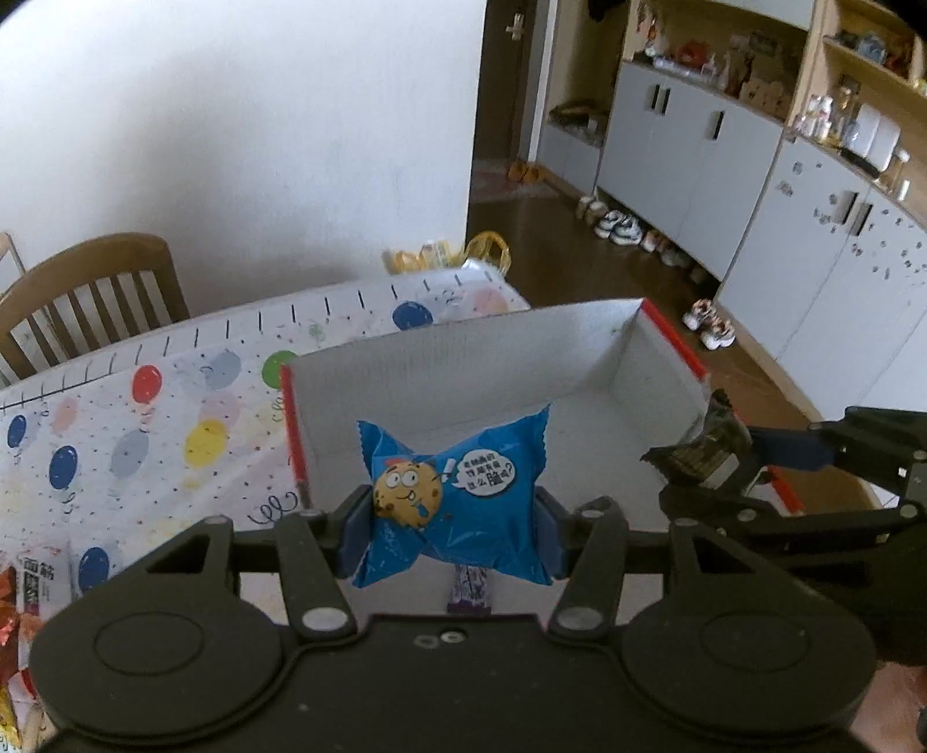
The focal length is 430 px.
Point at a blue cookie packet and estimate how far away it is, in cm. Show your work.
Pixel: (462, 505)
Endpoints: (374, 497), (533, 495)
Apparent span = sqrt((533 - 374)^2 + (497 - 495)^2) = 159 px
True span: about 5.2 cm
Distance from the camera = focal length * true span / apparent span = 430 * 5.2 / 159 = 14.1 cm
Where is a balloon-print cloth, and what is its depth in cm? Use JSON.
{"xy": [110, 464], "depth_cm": 29.9}
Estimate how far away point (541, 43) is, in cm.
195.0
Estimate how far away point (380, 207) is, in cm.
106.9
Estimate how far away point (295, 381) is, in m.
0.26
